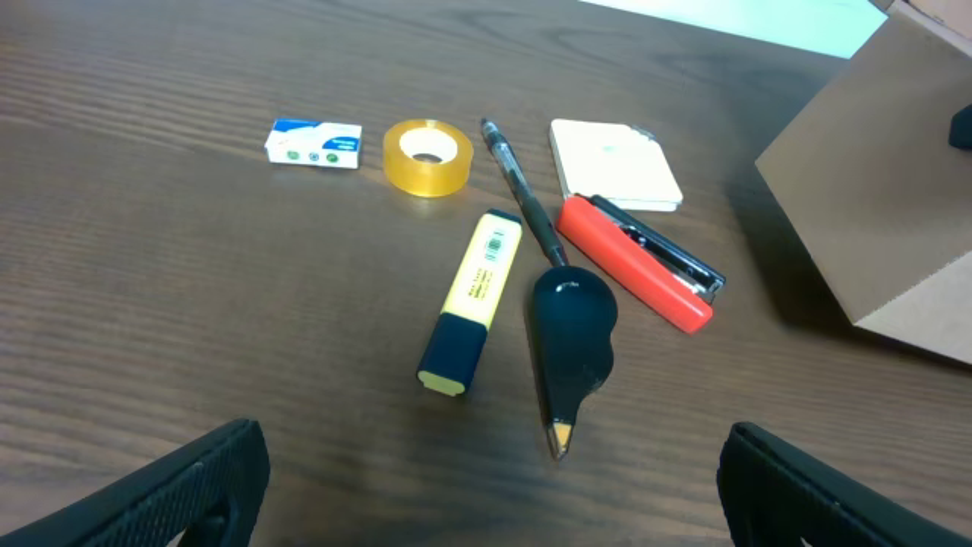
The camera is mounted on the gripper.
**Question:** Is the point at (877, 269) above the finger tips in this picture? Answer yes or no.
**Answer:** Yes.

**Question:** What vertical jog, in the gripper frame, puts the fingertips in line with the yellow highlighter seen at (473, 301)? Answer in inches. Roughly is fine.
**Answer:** Shift 2 inches down.

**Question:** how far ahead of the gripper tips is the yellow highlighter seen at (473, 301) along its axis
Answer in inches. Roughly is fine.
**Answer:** 5 inches in the pointing direction.

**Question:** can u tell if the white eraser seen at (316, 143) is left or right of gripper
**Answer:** Left for the white eraser seen at (316, 143).

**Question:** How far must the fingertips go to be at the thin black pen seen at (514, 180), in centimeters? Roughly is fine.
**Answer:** approx 24 centimeters

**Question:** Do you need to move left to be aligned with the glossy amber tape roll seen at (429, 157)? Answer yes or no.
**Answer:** yes

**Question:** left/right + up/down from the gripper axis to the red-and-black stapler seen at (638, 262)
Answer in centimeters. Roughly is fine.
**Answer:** Shift 8 centimeters right and 4 centimeters down.

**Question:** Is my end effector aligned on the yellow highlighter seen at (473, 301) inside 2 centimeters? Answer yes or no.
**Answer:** no

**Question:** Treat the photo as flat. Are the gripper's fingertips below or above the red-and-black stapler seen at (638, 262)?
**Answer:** The gripper's fingertips appear below the red-and-black stapler seen at (638, 262) in the photo.

